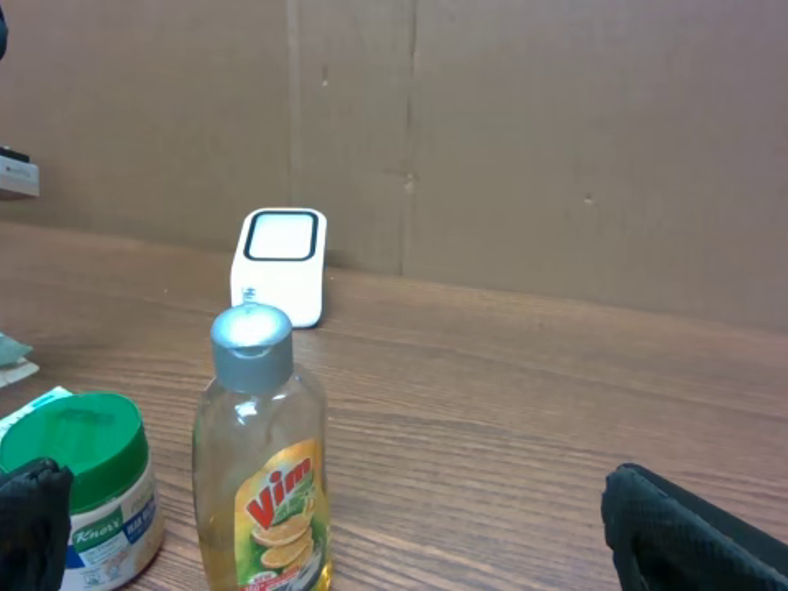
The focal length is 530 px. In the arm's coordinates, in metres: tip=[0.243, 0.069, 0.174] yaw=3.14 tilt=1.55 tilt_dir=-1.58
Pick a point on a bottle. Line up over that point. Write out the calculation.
Bottle: pixel (265, 460)
Spot straight below the gripper: below the picture
Gap right in the picture ≈ -0.032 m
Gap up in the picture ≈ 0.090 m
Picture right, in the arm's axes = (cos(yaw), sin(yaw)) = (cos(3.14), sin(3.14)) = (-1.000, 0.002)
Picture up, in the arm's axes = (-sin(yaw), cos(yaw)) = (-0.002, -1.000)
Move = gap right * picture right + gap up * picture up = -0.032 * (-1.000, 0.002) + 0.090 * (-0.002, -1.000) = (0.032, -0.090) m
Goal = tip + move = (0.243, 0.069) + (0.032, -0.090) = (0.275, -0.021) m
Distance to move = sqrt(0.032^2 + (-0.090)^2) = 0.096 m
Lined up to begin with (within 0.02 m)? 0.096 >= 0.02, so no
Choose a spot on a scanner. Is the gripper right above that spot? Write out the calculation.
Scanner: pixel (281, 265)
Spot straight below the gripper: below the picture
Gap right in the picture ≈ -0.067 m
Gap up in the picture ≈ 0.411 m
Picture right, in the arm's axes = (cos(yaw), sin(yaw)) = (cos(3.14), sin(3.14)) = (-1.000, 0.002)
Picture up, in the arm's axes = (-sin(yaw), cos(yaw)) = (-0.002, -1.000)
Move = gap right * picture right + gap up * picture up = -0.067 * (-1.000, 0.002) + 0.411 * (-0.002, -1.000) = (0.066, -0.411) m
Goal = tip + move = (0.243, 0.069) + (0.066, -0.411) = (0.309, -0.342) m
Distance to move = sqrt(0.066^2 + (-0.411)^2) = 0.416 m
Lined up (within 0.02 m)? 0.416 >= 0.02, so no
